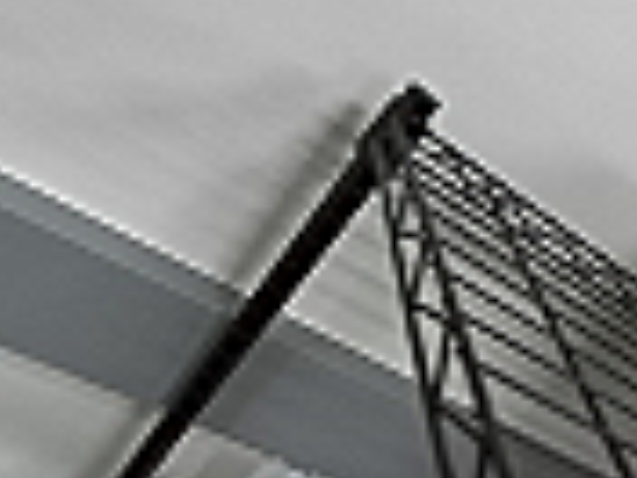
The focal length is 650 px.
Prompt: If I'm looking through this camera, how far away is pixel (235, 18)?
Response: 46.3 centimeters from the camera.

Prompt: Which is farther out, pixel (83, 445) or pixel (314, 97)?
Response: Pixel (83, 445) is the farther one.

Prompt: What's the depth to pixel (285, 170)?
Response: 52.2 centimeters.

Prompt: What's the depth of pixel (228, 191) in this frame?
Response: Depth: 52.6 centimeters.

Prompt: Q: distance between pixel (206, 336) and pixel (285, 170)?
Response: About 15.1 centimeters apart.

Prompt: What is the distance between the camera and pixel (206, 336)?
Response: Somewhere near 54.4 centimeters.

